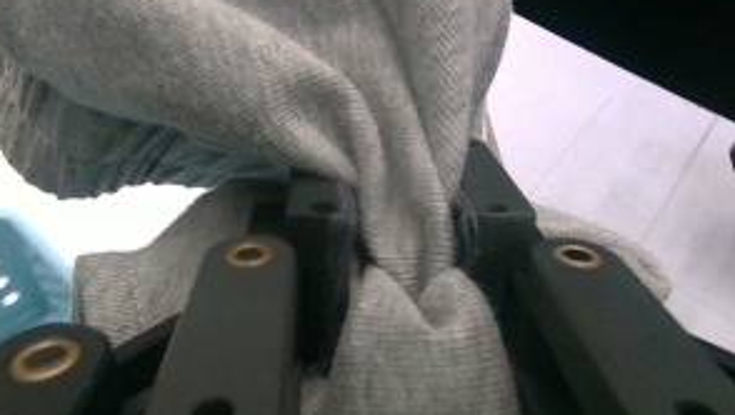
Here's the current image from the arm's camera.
Estimate the true distance between the spot at pixel (591,296) and the spot at pixel (581,146). A rough figure will do.

About 47 centimetres apart.

Which is closer: the spot at pixel (313,36), the spot at pixel (106,218)?

It's the spot at pixel (313,36).

From where the camera is, is the spot at pixel (591,296) the more distant one compared to the spot at pixel (13,263)? Answer yes or no.

No

checking depth order, the spot at pixel (581,146) or the spot at pixel (16,358) nearer the camera?

It's the spot at pixel (16,358).

Quick one: depth of the spot at pixel (603,163)? A rough figure will do.

Maybe 49 centimetres.

Kindly provide the distance between the spot at pixel (106,218) and the spot at pixel (313,36). A rough figure will do.

Straight line: 33 centimetres.

The spot at pixel (603,163) to the spot at pixel (13,263), how far? A rough figure will do.

Approximately 46 centimetres.

